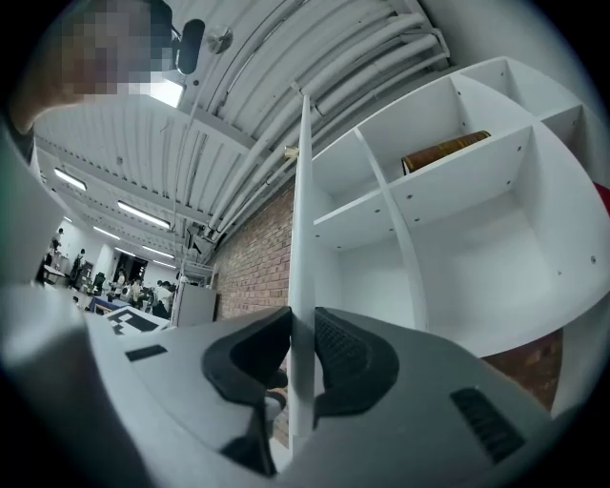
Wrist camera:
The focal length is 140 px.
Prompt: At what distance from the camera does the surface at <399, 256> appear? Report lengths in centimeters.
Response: 40.7 cm.

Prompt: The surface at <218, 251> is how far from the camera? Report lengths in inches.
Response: 115.7 in.

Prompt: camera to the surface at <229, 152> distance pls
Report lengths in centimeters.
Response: 144.9 cm.

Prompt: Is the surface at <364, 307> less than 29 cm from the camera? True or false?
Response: False.

